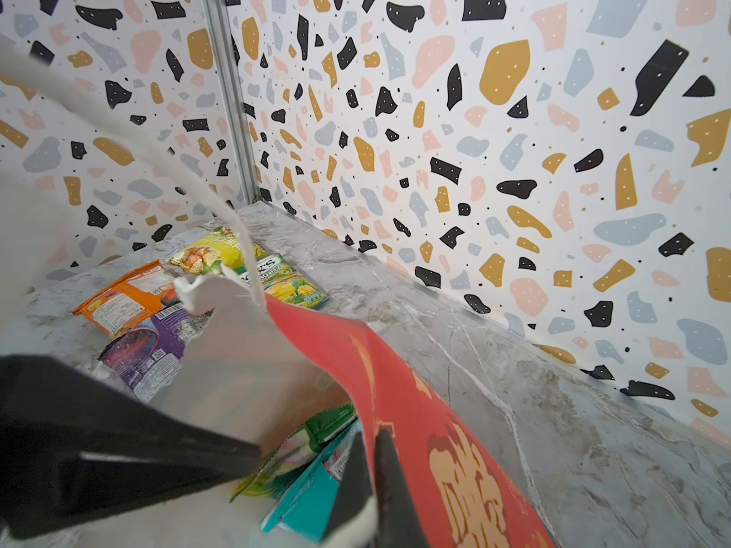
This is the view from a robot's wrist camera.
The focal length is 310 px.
Operator: Distance of pixel [368, 480] from the lens? Answer in m. No need to be exact. Number only.
Robot: 0.07
Operator: How far back from the lens is pixel [206, 241]? Answer in m. No need to be exact. Number only.
Robot: 0.55
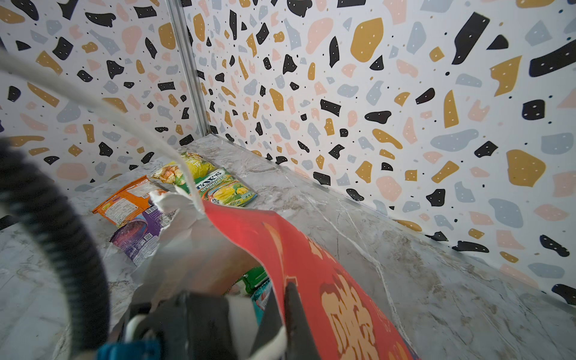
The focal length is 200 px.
Operator: Distance of the purple packet seen at [133, 237] from the lens? Answer in m. No need to be exact. Number only.
Robot: 0.39
Operator: How far back from the lens is the orange packet seen at [124, 202]? Answer in m. No need to be exact. Number only.
Robot: 0.46
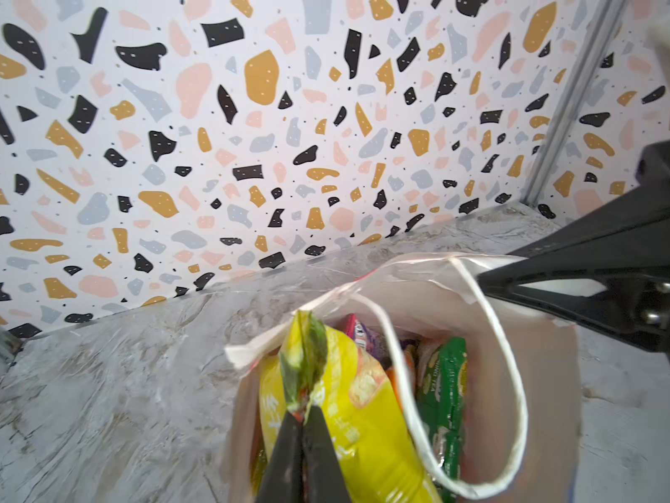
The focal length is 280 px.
Operator: Distance of the yellow snack packet seen at [350, 405] from the lens? Answer in m. No need to be exact. Number only.
Robot: 0.10
Operator: How far back from the lens is pixel [595, 443]? Answer in m. No need to be exact. Number only.
Robot: 0.36
